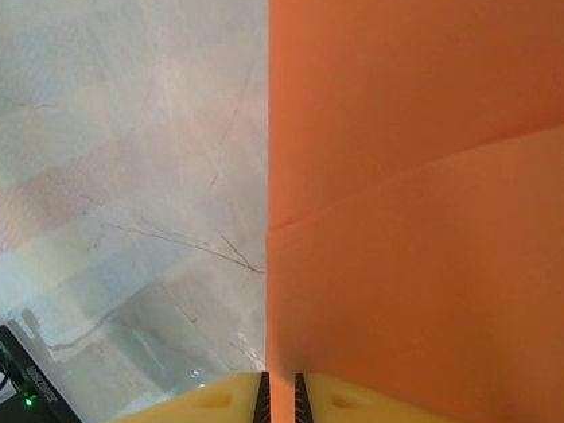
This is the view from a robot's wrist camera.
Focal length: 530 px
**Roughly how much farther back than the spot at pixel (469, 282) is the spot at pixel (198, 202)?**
4.0cm.

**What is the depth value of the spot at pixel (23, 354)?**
44.1cm.

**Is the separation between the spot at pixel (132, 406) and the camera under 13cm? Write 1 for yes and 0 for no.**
0

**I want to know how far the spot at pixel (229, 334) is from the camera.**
11.5cm.

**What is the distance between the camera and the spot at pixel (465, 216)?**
5.5cm.

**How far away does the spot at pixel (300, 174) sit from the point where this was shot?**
7.2cm.

